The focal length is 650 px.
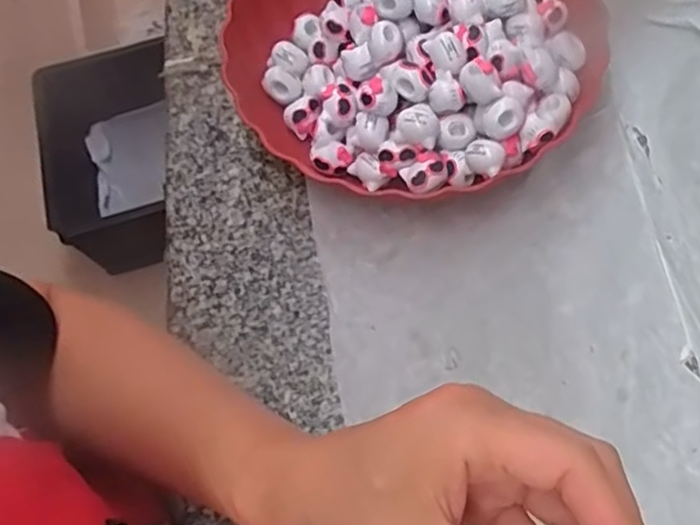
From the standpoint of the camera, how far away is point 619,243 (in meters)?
0.391

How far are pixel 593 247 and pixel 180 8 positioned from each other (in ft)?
1.193

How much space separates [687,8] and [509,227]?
0.211m

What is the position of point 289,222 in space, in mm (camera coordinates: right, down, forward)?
(-38, -26, 440)

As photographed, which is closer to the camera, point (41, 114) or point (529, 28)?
point (529, 28)

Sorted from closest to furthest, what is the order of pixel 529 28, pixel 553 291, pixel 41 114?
pixel 553 291
pixel 529 28
pixel 41 114

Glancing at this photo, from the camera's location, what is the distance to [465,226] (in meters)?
0.415

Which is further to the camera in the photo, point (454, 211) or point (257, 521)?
point (454, 211)

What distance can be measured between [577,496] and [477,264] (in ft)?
0.788

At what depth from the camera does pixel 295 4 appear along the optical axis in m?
0.475

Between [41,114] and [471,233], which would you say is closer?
[471,233]

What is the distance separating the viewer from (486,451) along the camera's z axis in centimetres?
18.2

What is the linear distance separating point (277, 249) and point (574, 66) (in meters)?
0.229

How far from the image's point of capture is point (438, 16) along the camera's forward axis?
418 millimetres

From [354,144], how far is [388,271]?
84 millimetres

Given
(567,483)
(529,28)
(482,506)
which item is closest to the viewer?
(567,483)

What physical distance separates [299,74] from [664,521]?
0.361 meters

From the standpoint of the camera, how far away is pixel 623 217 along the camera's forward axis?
395 mm

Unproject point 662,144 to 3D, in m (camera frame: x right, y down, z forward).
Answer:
(0.210, -0.080, 0.416)

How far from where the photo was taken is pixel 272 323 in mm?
413

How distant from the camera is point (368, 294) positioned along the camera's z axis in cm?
40.8

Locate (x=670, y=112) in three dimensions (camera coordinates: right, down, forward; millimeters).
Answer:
(219, -103, 422)

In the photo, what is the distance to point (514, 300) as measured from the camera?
0.388m
